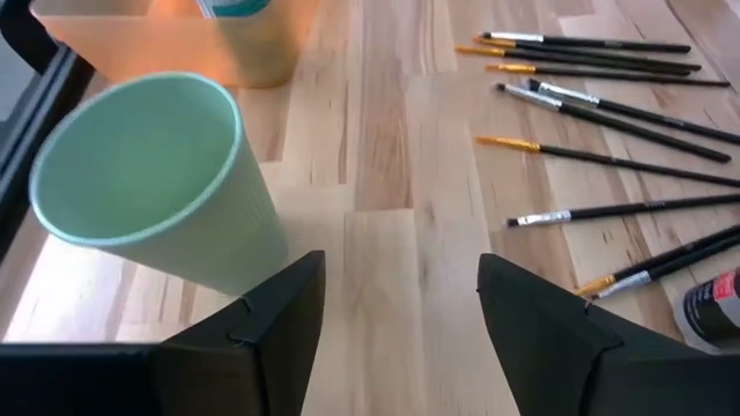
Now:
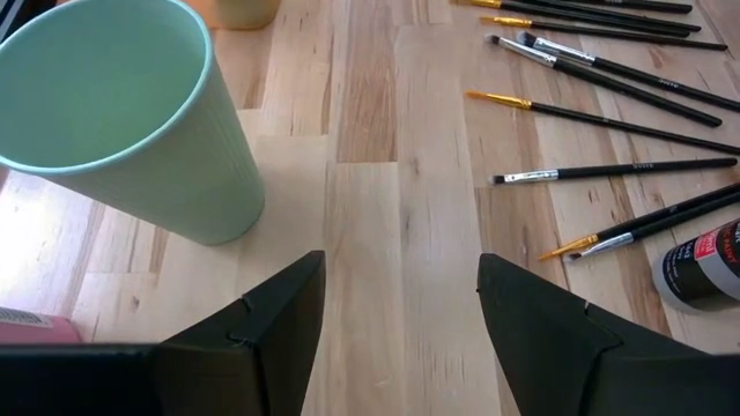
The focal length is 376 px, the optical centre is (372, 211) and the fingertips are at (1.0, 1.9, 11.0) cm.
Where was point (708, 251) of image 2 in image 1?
[726, 293]
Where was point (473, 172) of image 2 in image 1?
[487, 216]
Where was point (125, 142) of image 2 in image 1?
[165, 211]
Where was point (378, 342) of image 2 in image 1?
[401, 391]
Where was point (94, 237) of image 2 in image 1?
[126, 291]
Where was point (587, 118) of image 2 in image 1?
[596, 158]
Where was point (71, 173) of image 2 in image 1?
[121, 244]
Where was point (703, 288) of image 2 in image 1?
[725, 329]
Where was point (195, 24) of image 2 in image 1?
[226, 102]
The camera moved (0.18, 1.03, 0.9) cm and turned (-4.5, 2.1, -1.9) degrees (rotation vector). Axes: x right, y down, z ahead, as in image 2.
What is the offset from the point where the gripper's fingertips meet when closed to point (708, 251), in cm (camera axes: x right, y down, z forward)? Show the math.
In image 1: (726, 293)
Lens distortion: small
Corrected for the turn = (726, 293) rotated by (4.5, -2.1, 1.9) degrees = (694, 271)
Shift in y = 271 − 251 = 20 px
Pixels from centre = 271 − 211 = 60 px
Depth = (focal length × move down − pixels from centre × move ahead) ÷ shift = (376 × 1.03 − 60 × 0.9) ÷ 20 = (387.28 − 54) ÷ 20 = 333.28 ÷ 20 = 16.7 cm
Right of the camera ≈ 15.1 cm
Down from the camera ≈ 1.8 cm
Offset = (right, down, depth) − fingertips = (15.1, 1.8, 16.7) − (1.0, 1.9, 11.0) = (14.1, -0.1, 5.7) cm
If I closed now, would that point be between the fingertips? no
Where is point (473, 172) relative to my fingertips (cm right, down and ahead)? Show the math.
In image 1: (487, 216)
Lens distortion: small
Corrected for the turn = (487, 216) rotated by (4.5, -2.1, 1.9) degrees = (473, 190)
Shift in y = 190 − 172 = 18 px
Pixels from centre = 190 − 211 = -21 px
Depth = (focal length × move down − pixels from centre × move ahead) ÷ shift = (376 × 1.03 − (-21) × 0.9) ÷ 18 = (387.28 − (-18.9)) ÷ 18 = 406.18 ÷ 18 = 22.6 cm
Right of the camera = (x − centre x) × depth ÷ focal length = (473 − 372) × 22.6 ÷ 376 = 6.1 cm
Down from the camera = (y − centre y) × depth ÷ focal length = (172 − 211) × 22.6 ÷ 376 = -2.3 cm
Offset = (right, down, depth) − fingertips = (6.1, -2.3, 22.6) − (1.0, 1.9, 11.0) = (5.1, -4.2, 11.6) cm
If I closed now, would that point be between the fingertips? no
